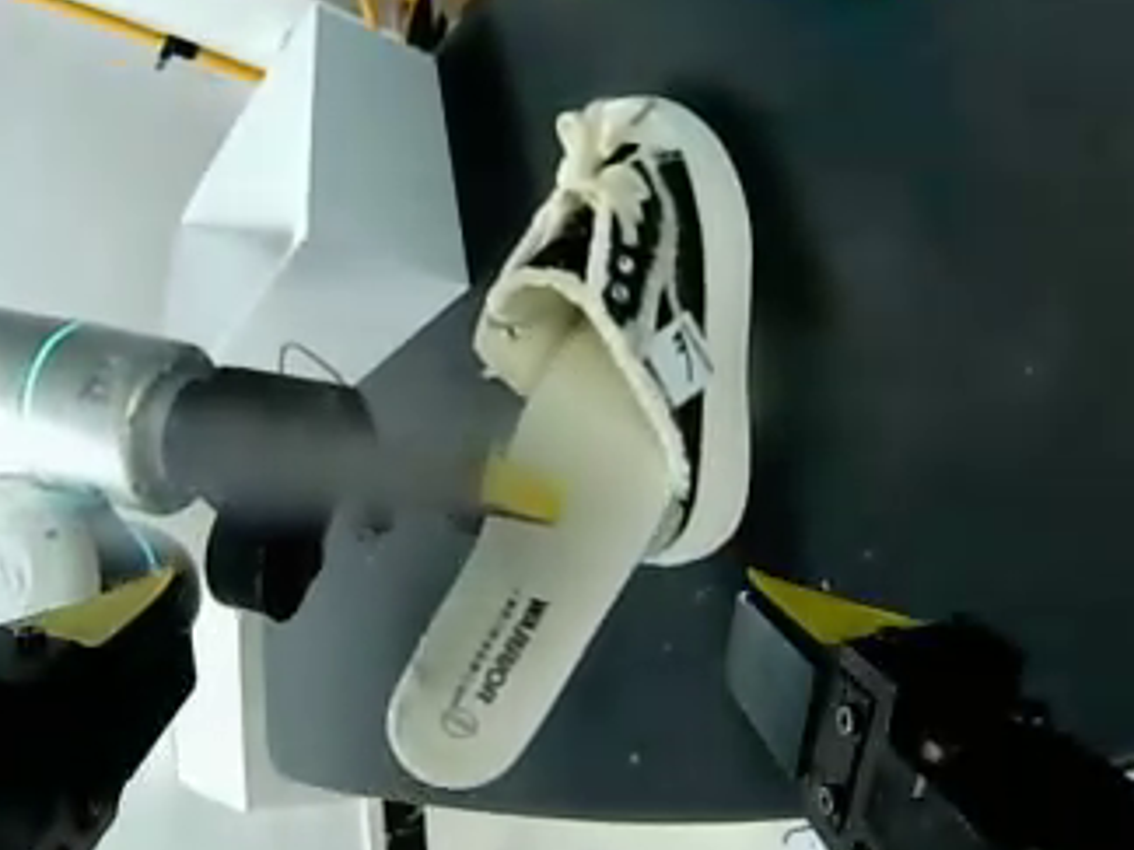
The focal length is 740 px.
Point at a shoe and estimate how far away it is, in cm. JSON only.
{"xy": [638, 250], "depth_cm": 34.2}
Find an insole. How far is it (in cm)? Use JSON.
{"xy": [526, 603], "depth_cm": 30.8}
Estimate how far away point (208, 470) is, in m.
0.33
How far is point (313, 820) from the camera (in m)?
1.44
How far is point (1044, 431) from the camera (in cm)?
22.6
